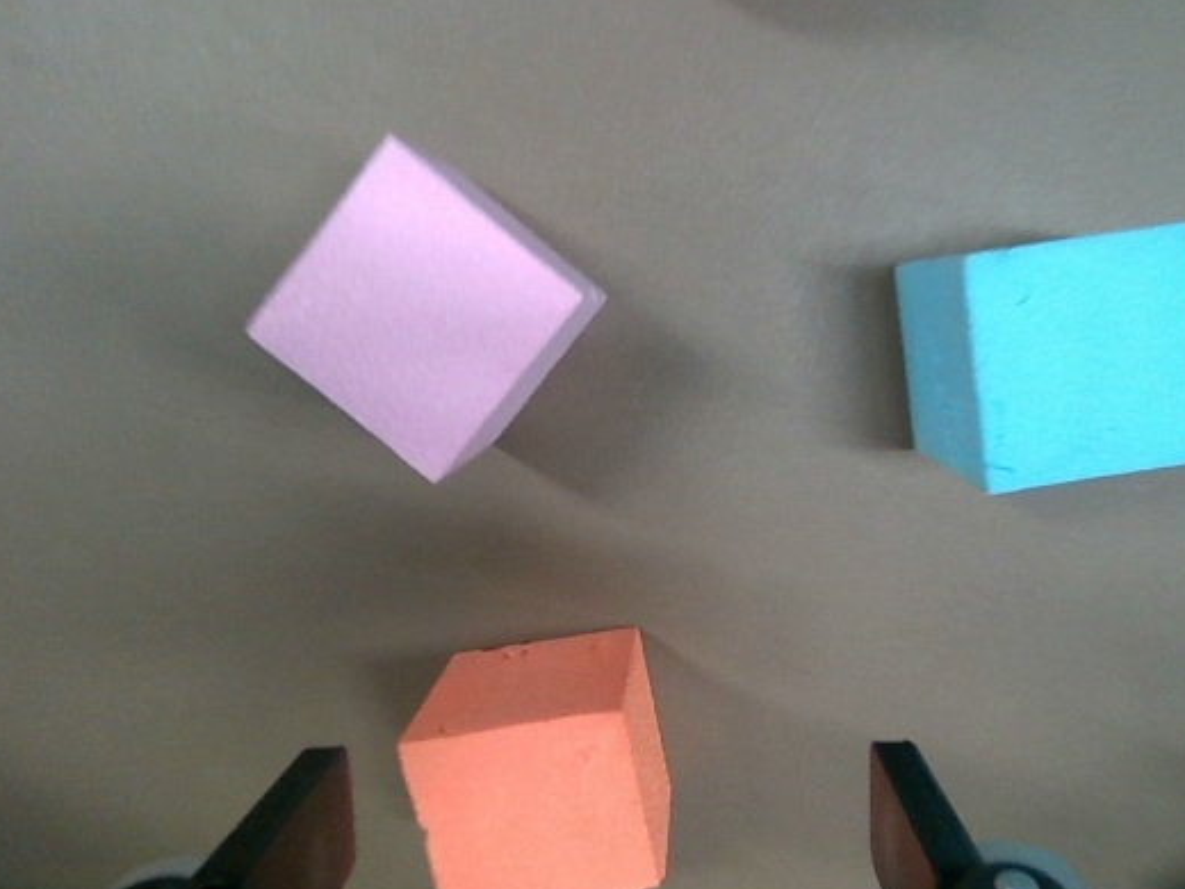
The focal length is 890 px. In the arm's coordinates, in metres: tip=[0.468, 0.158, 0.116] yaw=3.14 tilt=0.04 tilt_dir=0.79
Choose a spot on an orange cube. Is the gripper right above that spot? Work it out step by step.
Orange cube: at (534, 783)
Going straight down, the gripper lands at: (645, 567)
Error right in the image ≈ -0.026 m
Error up in the image ≈ -0.039 m
Image right, in the arm's axes = (cos(yaw), sin(yaw)) = (cos(3.14), sin(3.14)) = (-1.000, 0.002)
Image up, in the arm's axes = (-sin(yaw), cos(yaw)) = (-0.002, -1.000)
Move = error right · image right + error up · image up = -0.026 · (-1.000, 0.002) + (-0.039) · (-0.002, -1.000) = (0.026, 0.039) m
New position = tip + move = (0.468, 0.158) + (0.026, 0.039) = (0.494, 0.197) m
Distance to move = √(0.026² + 0.039²) = 0.047 m
Lined up (within 0.02 m)? 0.047 ≥ 0.02, so no
